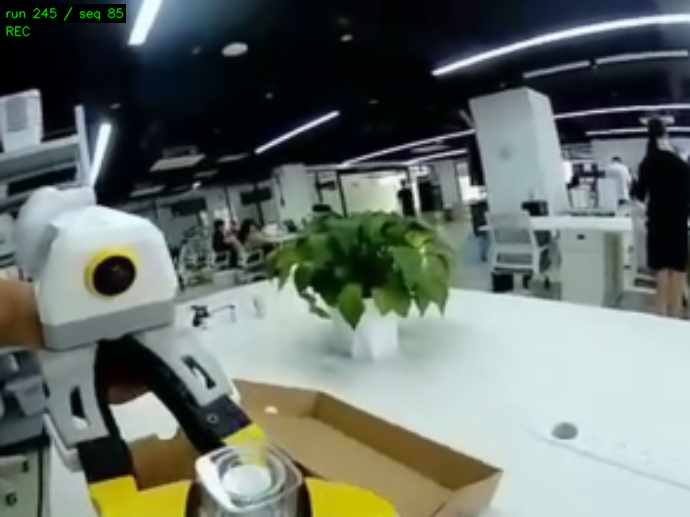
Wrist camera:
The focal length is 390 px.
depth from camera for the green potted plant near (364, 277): 70.9 centimetres.
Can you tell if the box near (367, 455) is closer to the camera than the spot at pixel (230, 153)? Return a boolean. True
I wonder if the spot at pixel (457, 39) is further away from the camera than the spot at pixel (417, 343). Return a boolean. True
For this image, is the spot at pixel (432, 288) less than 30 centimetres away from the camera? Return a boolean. False
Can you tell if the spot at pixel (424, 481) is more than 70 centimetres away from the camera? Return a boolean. False
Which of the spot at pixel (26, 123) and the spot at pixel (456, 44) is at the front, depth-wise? The spot at pixel (26, 123).
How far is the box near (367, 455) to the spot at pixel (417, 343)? 43.0 centimetres.
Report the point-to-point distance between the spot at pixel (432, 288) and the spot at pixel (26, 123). 244.8 centimetres.
